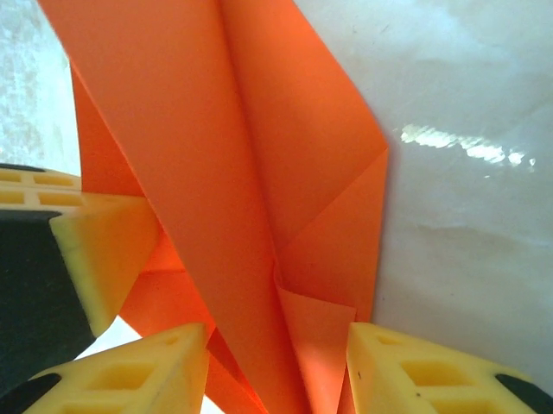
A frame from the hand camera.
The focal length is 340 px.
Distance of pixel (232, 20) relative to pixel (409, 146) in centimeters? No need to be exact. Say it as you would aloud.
seven centimetres

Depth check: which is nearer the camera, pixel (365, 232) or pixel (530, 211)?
pixel (530, 211)

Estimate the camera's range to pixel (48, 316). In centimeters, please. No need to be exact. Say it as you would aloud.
seven centimetres

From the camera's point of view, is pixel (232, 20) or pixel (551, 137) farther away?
pixel (232, 20)

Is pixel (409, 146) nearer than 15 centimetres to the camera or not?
yes

